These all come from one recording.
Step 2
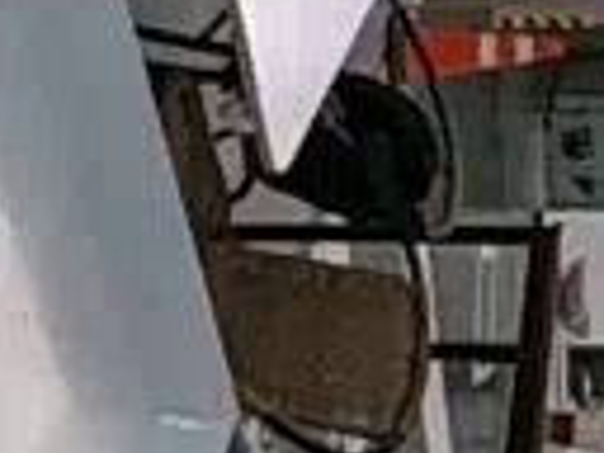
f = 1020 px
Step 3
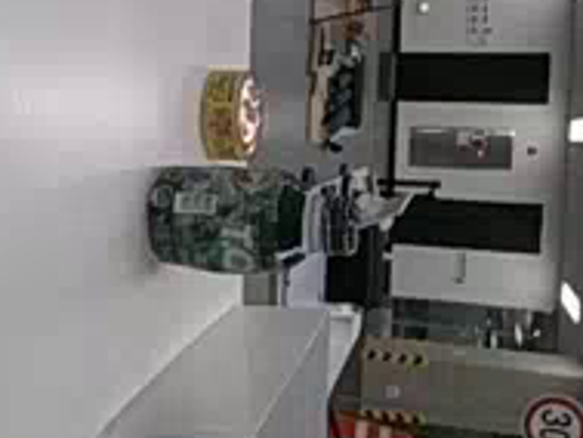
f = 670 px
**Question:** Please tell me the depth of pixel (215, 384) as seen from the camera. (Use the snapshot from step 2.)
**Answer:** About 469 millimetres.

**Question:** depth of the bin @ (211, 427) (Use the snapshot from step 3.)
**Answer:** About 390 millimetres.

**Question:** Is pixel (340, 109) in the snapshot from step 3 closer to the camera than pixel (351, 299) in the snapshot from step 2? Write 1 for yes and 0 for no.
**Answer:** 0

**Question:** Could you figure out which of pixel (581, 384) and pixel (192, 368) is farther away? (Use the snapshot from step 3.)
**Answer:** Pixel (581, 384).

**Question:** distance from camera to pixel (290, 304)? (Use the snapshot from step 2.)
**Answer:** About 1693 millimetres.

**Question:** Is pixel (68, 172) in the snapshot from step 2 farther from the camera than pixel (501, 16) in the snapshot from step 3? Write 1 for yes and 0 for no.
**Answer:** 0

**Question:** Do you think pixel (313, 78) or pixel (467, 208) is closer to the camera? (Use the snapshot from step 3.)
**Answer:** Pixel (313, 78).

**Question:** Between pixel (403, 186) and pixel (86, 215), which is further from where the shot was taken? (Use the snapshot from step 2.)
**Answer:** Pixel (403, 186).

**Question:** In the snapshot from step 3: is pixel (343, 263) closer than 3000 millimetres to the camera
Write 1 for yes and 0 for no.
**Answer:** 1

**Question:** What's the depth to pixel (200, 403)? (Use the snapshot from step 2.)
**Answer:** About 473 millimetres.

